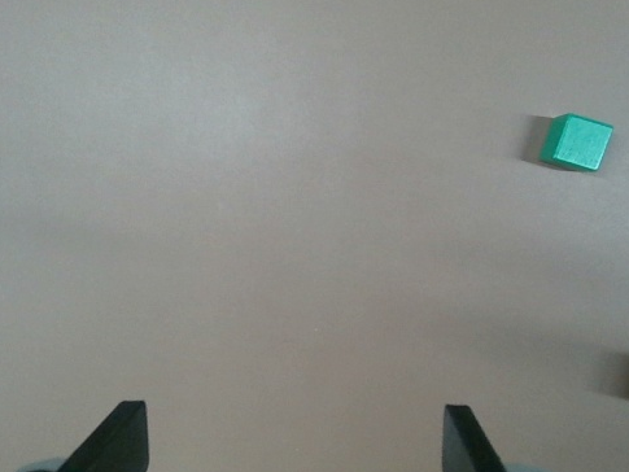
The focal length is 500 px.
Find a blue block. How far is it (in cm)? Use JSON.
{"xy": [576, 143], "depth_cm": 52.0}
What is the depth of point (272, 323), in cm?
62.8
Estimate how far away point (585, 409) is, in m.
0.609
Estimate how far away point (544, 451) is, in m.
0.620
